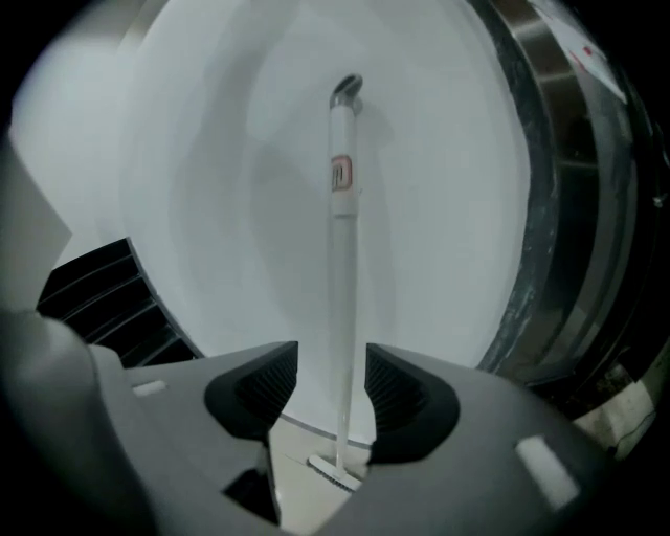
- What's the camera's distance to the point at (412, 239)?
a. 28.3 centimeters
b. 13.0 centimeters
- b
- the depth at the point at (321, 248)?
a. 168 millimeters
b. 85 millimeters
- a
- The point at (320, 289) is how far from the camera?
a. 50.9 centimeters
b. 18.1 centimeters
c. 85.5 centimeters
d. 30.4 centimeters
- b
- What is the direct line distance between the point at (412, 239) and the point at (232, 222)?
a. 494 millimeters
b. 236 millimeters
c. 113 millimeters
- b
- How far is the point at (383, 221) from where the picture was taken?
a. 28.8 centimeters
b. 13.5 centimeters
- b
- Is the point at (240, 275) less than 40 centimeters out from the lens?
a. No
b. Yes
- b
